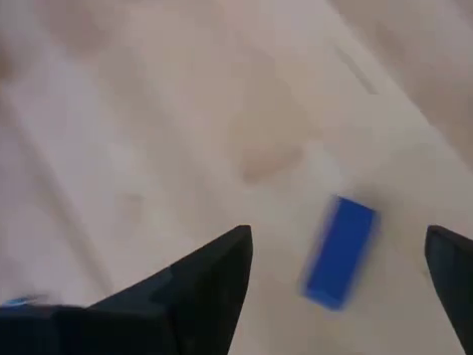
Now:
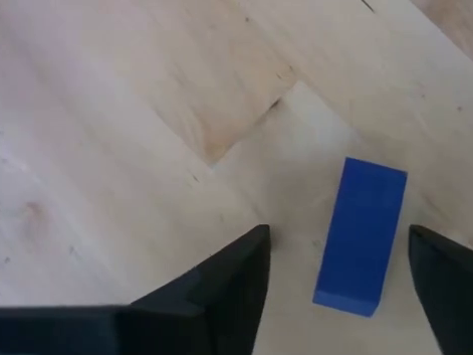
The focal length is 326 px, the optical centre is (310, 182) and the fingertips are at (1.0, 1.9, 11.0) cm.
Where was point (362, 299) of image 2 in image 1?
[333, 296]
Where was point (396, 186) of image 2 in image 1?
[367, 218]
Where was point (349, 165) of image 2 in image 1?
[336, 200]
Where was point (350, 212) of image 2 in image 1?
[333, 233]
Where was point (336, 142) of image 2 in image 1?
[333, 183]
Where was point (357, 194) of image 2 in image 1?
[339, 221]
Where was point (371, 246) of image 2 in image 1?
[343, 257]
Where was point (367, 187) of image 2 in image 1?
[348, 217]
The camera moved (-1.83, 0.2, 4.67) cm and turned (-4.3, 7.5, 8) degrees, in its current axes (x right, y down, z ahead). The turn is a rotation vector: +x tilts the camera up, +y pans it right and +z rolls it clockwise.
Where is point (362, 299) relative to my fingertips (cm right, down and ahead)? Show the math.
Same point in image 1: (333, 296)
Lens distortion: small
Without the rotation = (333, 296) rotated by (4.3, -7.5, -8) degrees = (304, 268)
Parallax in x = 304 - 362 = -58 px
Pixels from centre = 304 - 310 = -6 px
Depth = (focal length * move right - pixels from centre * move ahead) / parallax = (326 * (-1.83) - (-6) * 4.67) / (-58) = (-596.58 - (-28.02)) / (-58) = -568.56 / (-58) = 9.8 cm
Right of the camera = (x - centre x) * depth / focal length = (362 - 310) * 9.8 / 326 = 1.6 cm
Down from the camera = (y - centre y) * depth / focal length = (299 - 182) * 9.8 / 326 = 3.5 cm
Offset = (right, down, depth) - fingertips = (1.6, 3.5, 9.8) - (1.0, 1.9, 11.0) = (0.6, 1.6, -1.2) cm
Is that point where the fingertips would close? maybe
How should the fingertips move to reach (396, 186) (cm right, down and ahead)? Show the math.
Same point in image 1: (367, 218)
Lens distortion: small
Without the rotation = (367, 218) rotated by (4.3, -7.5, -8) degrees = (326, 188)
Parallax in x = 326 - 396 = -70 px
Pixels from centre = 326 - 310 = 16 px
Depth = (focal length * move right - pixels from centre * move ahead) / parallax = (326 * (-1.83) - 16 * 4.67) / (-70) = (-596.58 - 74.72) / (-70) = -671.3 / (-70) = 9.6 cm
Right of the camera = (x - centre x) * depth / focal length = (396 - 310) * 9.6 / 326 = 2.5 cm
Down from the camera = (y - centre y) * depth / focal length = (186 - 182) * 9.6 / 326 = 0.1 cm
Offset = (right, down, depth) - fingertips = (2.5, 0.1, 9.6) - (1.0, 1.9, 11.0) = (1.5, -1.8, -1.4) cm
Is that point where the fingertips would close? no
